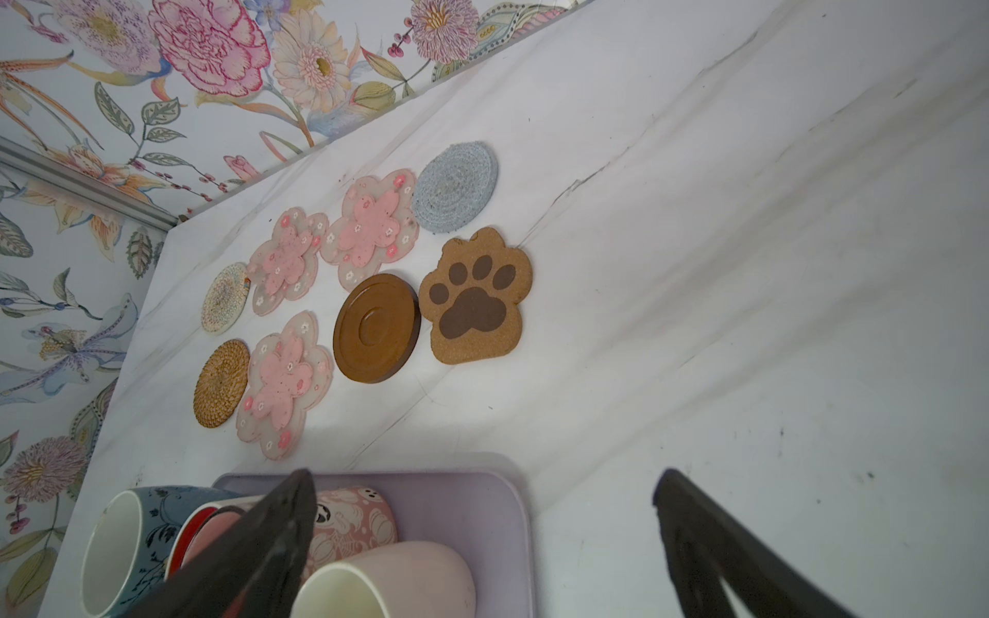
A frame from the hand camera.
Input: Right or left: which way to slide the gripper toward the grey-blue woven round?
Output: Left, no doubt.
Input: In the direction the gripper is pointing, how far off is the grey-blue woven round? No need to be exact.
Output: 0.33 m along the approach axis.
